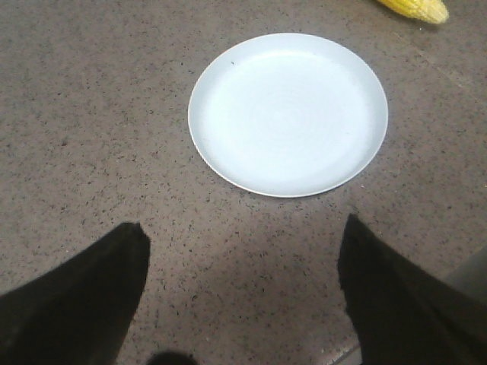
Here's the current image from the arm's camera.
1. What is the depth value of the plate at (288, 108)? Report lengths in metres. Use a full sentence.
The estimated depth of the plate at (288, 108) from the camera is 0.365 metres.
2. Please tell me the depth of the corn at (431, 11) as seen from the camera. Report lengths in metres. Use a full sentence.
The corn at (431, 11) lies at roughly 0.379 metres from the camera.
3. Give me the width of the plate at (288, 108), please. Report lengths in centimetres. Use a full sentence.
For the plate at (288, 108), the width is 18.2 centimetres.
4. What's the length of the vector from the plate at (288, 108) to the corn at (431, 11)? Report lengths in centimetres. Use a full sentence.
A string stretched from the plate at (288, 108) to the corn at (431, 11) would measure 17.7 centimetres.
